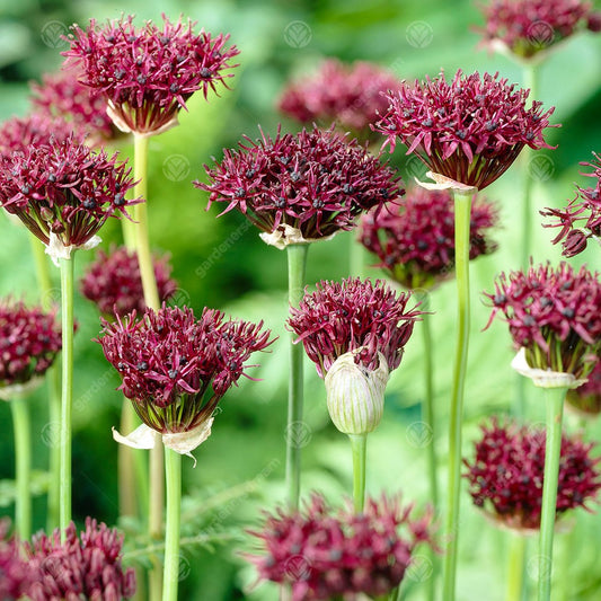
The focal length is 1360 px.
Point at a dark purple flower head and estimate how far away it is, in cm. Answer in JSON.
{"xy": [300, 184], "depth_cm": 43.0}
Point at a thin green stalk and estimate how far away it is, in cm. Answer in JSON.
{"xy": [65, 390], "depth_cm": 42.2}
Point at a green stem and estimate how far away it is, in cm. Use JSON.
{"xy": [457, 388], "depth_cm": 44.4}
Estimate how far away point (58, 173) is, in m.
0.421
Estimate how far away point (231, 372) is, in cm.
41.1
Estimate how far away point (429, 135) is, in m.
0.424
